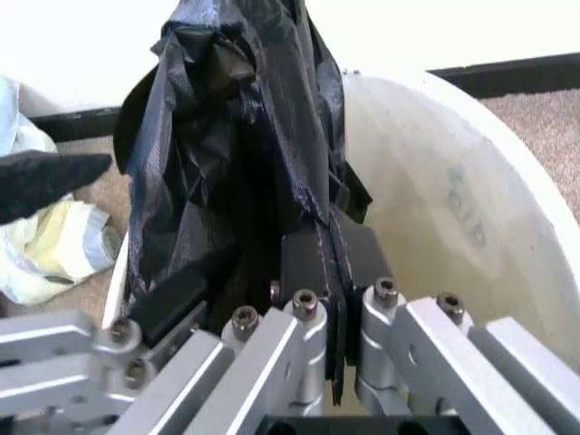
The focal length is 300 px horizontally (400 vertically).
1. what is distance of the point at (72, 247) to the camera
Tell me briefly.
0.446 meters from the camera.
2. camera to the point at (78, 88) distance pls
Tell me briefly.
Close to 0.506 meters.
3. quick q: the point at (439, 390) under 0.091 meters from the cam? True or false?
true
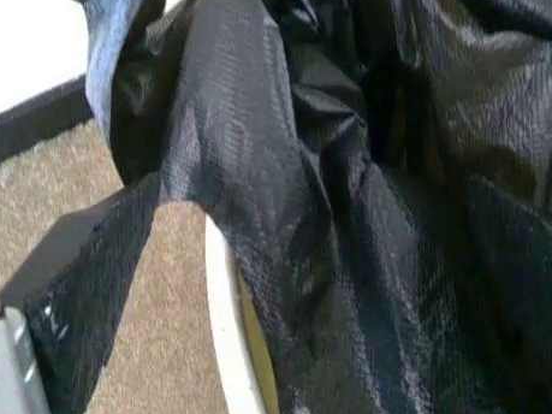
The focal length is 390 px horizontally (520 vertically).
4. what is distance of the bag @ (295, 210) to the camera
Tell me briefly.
0.112 meters from the camera.
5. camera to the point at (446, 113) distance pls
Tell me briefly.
Close to 0.120 meters.
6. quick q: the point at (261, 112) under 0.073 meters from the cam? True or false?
false
